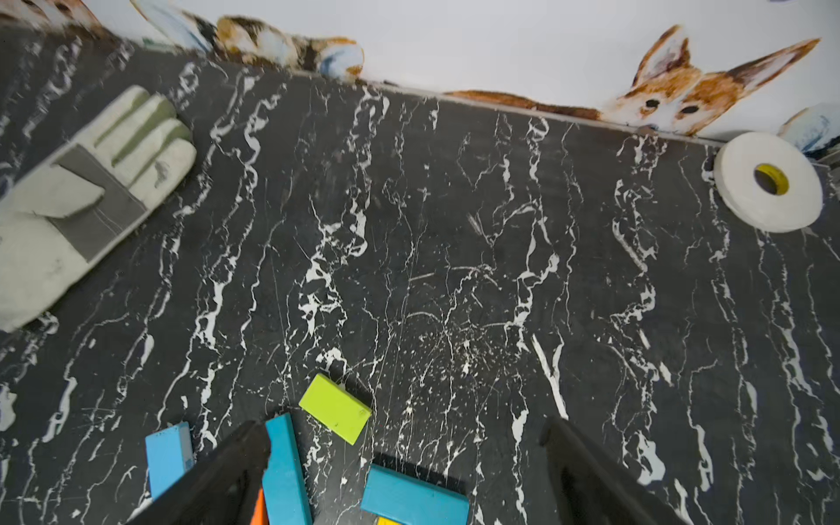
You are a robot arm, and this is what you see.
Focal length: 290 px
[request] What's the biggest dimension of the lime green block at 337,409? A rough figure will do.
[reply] I make the lime green block at 337,409 about 60 mm.
